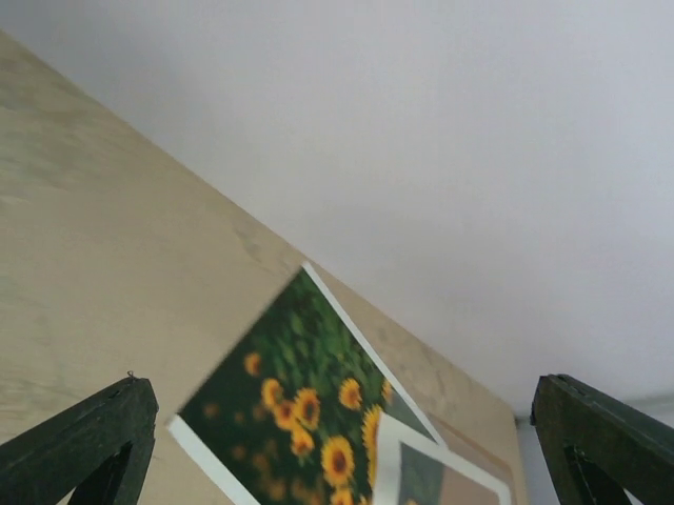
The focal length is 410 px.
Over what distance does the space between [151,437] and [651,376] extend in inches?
37.82

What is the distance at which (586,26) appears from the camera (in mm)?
330

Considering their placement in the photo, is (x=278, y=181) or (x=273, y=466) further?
(x=278, y=181)

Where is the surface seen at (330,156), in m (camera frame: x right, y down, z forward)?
(-0.009, -0.108, 0.458)

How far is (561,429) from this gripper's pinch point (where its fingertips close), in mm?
46

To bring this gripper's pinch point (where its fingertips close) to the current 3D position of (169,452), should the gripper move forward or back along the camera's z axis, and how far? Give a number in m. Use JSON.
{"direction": "forward", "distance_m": 0.256}

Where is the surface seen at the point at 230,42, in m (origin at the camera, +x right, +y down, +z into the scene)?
(-0.098, -0.191, 0.369)

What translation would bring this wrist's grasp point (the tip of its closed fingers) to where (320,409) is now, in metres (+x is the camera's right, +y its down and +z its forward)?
(-0.023, 0.157, 0.407)

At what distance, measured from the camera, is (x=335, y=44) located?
362 millimetres

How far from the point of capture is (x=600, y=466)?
0.232 feet

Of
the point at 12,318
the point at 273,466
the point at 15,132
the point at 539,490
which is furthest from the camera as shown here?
the point at 539,490

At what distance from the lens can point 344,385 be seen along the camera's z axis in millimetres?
552

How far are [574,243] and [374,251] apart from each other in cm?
25.9

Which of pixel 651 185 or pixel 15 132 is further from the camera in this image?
pixel 651 185

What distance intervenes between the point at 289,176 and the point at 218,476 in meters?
0.320

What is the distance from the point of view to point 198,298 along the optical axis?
1.420 feet

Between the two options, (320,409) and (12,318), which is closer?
(12,318)

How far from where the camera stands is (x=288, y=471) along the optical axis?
1.424ft

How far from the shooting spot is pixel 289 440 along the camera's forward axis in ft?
1.478

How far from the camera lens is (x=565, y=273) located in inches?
22.47

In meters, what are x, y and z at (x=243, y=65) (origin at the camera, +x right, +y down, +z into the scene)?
(-0.089, -0.177, 0.385)

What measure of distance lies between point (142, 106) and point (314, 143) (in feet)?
0.605

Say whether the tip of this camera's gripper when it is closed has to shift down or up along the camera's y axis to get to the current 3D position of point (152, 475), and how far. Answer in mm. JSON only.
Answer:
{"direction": "down", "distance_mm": 148}

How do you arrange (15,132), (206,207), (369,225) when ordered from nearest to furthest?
(15,132) < (206,207) < (369,225)

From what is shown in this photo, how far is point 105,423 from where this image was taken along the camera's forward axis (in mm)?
76

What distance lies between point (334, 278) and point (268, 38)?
0.353 meters

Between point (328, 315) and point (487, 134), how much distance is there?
313 mm
